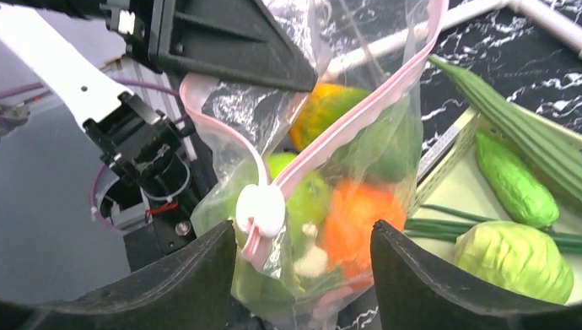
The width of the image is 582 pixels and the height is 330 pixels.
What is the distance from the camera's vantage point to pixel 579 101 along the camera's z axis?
1.582 feet

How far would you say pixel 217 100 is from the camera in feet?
0.659

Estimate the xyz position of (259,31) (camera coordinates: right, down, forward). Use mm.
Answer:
(-17, -71, 200)

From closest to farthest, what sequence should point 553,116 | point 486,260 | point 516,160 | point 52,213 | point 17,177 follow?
point 486,260, point 516,160, point 553,116, point 52,213, point 17,177

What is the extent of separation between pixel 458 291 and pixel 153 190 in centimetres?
42.2

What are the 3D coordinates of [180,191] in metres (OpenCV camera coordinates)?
(-0.140, 0.033, 0.467)

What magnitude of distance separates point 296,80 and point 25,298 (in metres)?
0.464

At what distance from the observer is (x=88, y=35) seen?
2.101 feet

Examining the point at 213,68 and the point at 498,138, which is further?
the point at 498,138

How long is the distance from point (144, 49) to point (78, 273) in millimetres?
387

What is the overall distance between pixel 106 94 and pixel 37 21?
106mm

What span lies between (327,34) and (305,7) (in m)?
0.020

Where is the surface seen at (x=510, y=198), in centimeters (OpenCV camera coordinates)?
(23.8, 3.6, 38.2)

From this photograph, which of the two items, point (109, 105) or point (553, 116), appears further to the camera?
point (553, 116)

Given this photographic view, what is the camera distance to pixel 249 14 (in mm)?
199

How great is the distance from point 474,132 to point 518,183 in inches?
3.21

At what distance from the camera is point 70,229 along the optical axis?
0.500 meters

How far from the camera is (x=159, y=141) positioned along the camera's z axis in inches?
15.83

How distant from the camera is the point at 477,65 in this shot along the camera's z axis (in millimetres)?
548

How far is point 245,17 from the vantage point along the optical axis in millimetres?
199

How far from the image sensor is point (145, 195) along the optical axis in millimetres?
488

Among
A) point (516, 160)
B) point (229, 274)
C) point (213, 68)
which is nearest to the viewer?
point (229, 274)

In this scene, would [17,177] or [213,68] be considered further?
[17,177]
